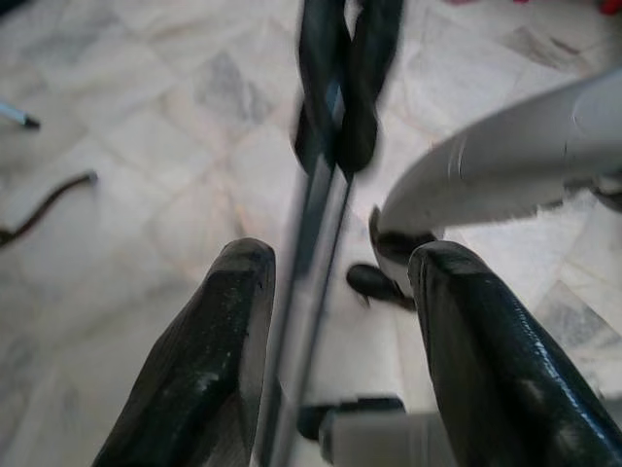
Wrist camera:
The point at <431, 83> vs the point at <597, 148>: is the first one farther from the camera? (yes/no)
yes
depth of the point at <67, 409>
0.820 m
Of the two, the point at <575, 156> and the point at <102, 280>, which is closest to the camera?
the point at <575, 156>
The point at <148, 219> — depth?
0.915 m
